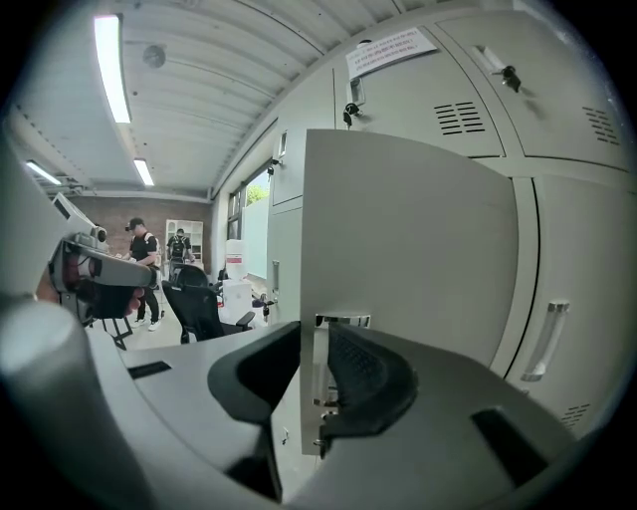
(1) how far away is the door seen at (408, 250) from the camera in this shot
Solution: About 10.5 centimetres.
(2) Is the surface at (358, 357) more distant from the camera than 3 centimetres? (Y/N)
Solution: Y.
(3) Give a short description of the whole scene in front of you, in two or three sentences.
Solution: My gripper is in front of a bank of light grey metal lockers, and one of the locker doors is swung open. Beyond them is a room with a black office chair, a white shelf and two people in dark tops near the back wall. Long lights are mounted on the pale ceiling, and there is a window along the side.
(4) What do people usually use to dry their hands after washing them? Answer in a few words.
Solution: A towel
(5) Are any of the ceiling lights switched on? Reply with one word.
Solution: Yes
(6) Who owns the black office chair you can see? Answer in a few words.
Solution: I can't tell from the photo.
